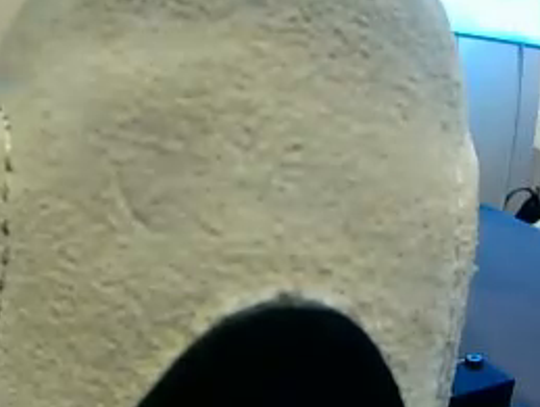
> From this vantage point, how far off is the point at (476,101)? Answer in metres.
Around 2.407 m.
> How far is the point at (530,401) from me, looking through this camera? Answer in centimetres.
About 14.0 cm.
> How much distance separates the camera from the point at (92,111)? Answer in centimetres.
4.1 cm or so.
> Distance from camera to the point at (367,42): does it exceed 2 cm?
yes
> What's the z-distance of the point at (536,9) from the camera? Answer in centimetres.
150.6 cm from the camera.
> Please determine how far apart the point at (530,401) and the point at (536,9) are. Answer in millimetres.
Somewhere around 1940 mm.
